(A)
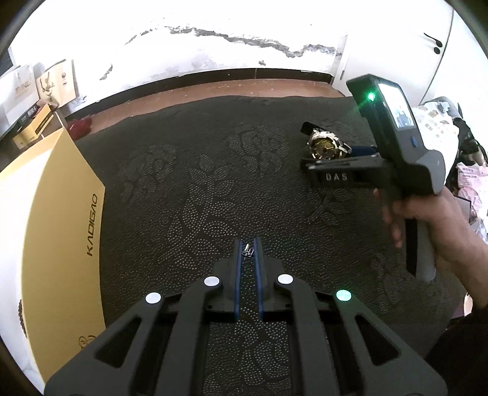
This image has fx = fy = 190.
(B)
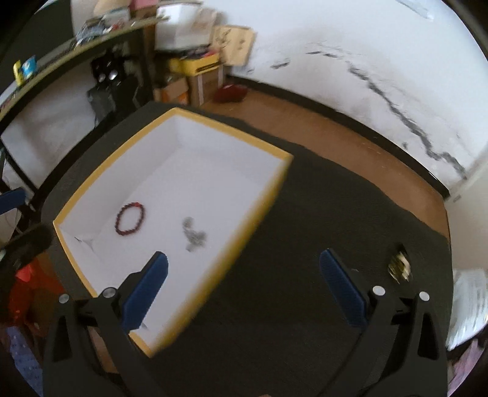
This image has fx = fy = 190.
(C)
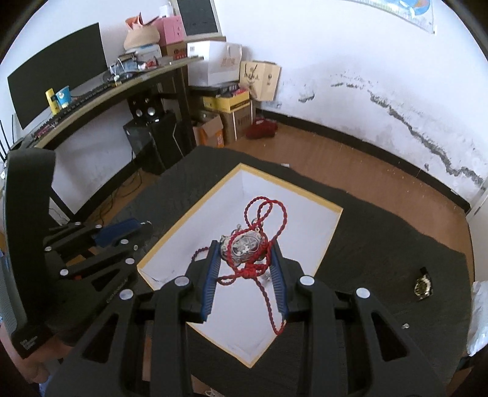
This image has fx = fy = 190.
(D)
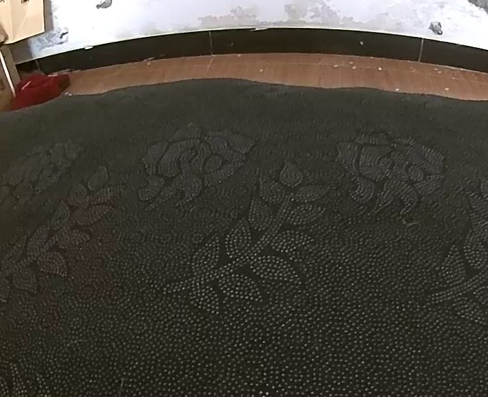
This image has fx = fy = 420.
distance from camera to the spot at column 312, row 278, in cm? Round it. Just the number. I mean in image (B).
27
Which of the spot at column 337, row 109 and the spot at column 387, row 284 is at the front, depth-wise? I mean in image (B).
spot at column 387, row 284
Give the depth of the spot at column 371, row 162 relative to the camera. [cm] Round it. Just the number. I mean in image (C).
127
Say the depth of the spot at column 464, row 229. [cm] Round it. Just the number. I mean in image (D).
27
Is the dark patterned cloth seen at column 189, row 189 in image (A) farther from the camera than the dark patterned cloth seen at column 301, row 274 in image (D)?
no
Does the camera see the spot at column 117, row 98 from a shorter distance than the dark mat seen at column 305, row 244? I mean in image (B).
no
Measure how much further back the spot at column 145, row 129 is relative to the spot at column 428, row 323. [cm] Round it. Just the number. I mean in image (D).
18
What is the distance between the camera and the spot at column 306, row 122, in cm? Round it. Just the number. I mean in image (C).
151
